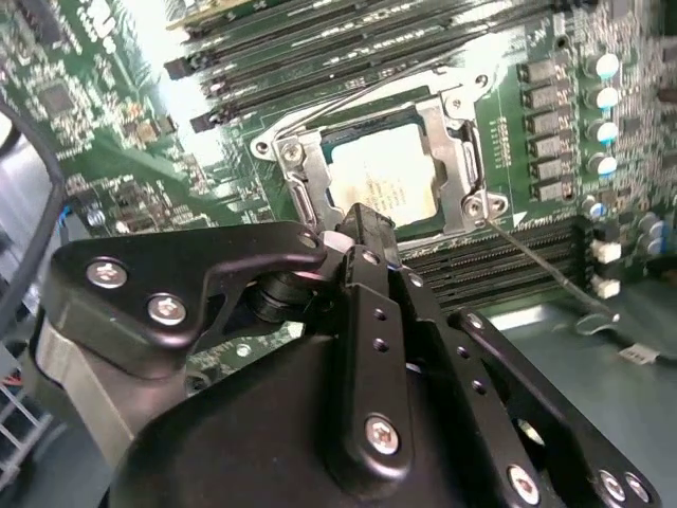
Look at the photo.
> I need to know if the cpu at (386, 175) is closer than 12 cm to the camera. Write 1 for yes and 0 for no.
0
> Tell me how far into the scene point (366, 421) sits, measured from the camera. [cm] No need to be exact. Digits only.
6
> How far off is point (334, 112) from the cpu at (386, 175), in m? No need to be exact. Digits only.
0.03
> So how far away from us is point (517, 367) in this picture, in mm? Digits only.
105
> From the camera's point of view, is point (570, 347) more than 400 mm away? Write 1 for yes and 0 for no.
0
